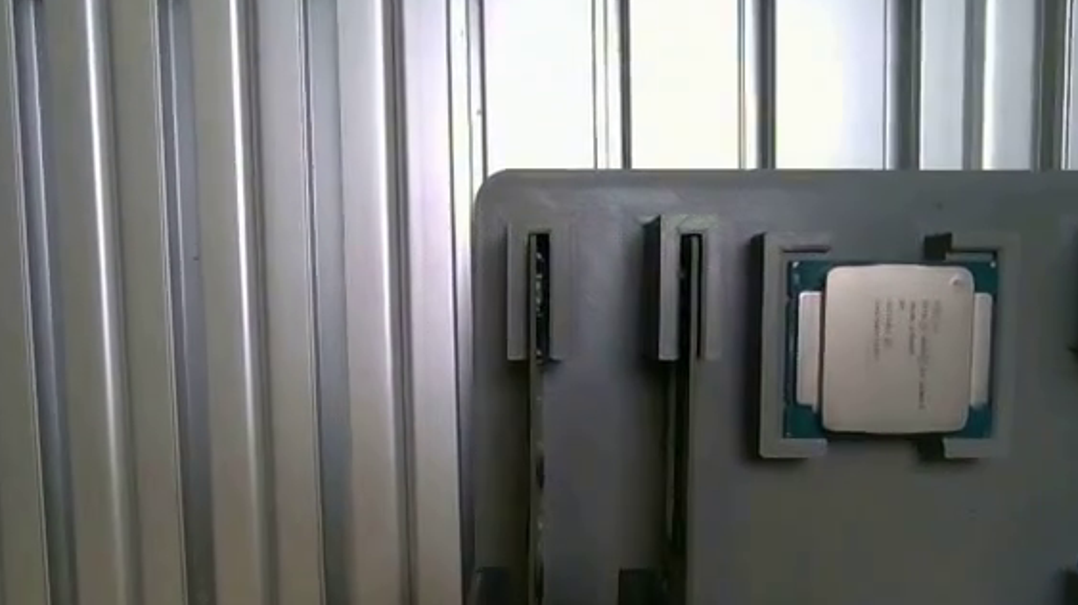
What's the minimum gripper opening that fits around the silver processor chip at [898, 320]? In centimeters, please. Around 3.7 cm
